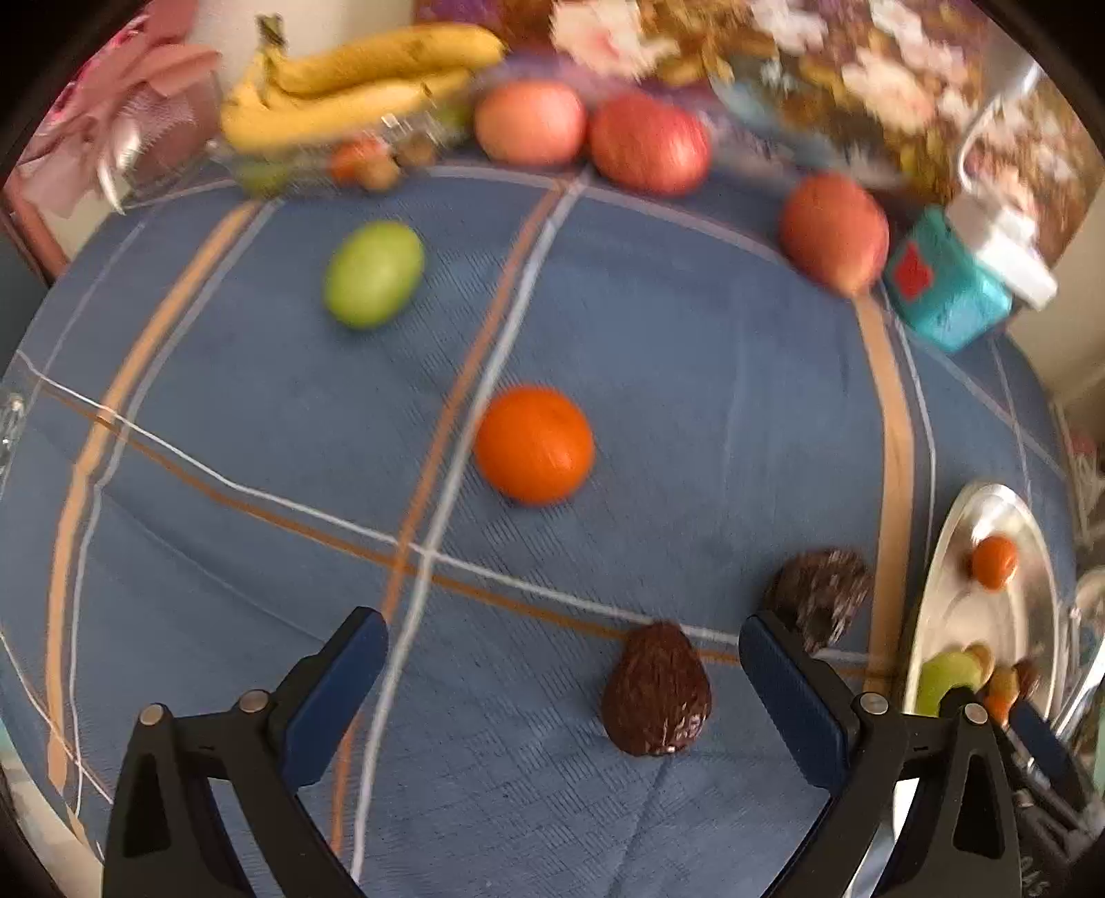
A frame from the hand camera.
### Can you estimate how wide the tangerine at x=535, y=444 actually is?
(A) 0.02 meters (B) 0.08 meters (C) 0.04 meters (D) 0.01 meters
C

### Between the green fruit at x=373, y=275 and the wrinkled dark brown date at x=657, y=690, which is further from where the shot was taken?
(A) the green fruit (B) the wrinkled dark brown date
A

